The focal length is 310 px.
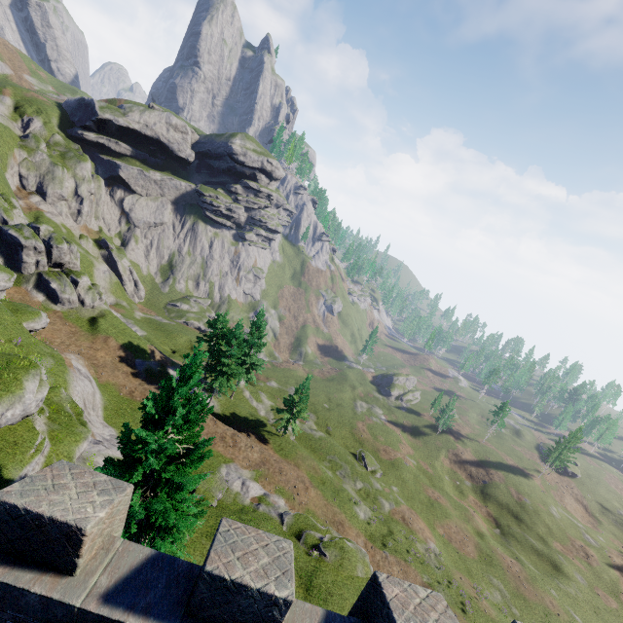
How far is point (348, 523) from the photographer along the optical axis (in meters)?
35.0

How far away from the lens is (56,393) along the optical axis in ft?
74.7

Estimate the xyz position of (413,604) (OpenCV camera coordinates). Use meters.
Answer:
(1.70, 4.88, 5.20)

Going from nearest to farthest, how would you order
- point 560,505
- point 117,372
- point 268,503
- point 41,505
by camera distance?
point 41,505 → point 268,503 → point 117,372 → point 560,505

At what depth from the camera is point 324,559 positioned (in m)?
24.5

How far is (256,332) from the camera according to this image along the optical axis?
44.5m

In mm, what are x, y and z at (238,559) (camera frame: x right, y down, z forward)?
(-1100, 3706, 4660)

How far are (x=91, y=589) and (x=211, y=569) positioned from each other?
1788 millimetres

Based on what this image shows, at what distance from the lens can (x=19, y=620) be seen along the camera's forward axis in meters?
4.36

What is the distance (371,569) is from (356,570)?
1766 millimetres

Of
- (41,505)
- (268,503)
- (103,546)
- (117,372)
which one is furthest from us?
(117,372)

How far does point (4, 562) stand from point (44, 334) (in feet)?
130

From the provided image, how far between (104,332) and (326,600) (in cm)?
3678

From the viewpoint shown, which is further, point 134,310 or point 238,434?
point 134,310

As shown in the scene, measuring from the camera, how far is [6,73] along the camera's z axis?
7262cm

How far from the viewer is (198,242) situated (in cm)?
7869

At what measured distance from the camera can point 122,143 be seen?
226ft

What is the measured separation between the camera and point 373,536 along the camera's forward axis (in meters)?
35.2

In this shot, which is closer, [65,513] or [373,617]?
[65,513]

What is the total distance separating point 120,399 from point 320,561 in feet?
84.7

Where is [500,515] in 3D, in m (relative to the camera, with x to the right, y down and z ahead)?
(35.20, 37.91, 57.91)

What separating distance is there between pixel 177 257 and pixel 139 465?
70.0 meters

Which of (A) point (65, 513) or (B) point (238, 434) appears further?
(B) point (238, 434)
